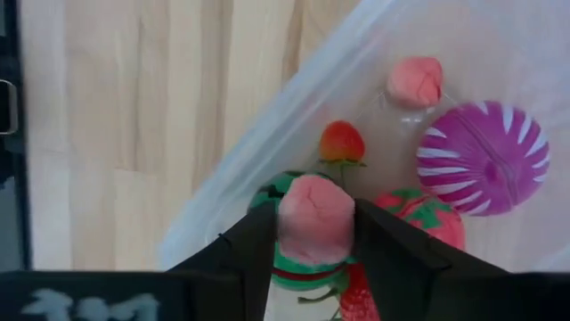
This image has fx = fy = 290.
> Find x, y, z, in metres, such that the pink berry is at the fingertip point plus (x, y, z) along the camera axes x forward, y right, z up.
(0.032, 0.054, 0.058)
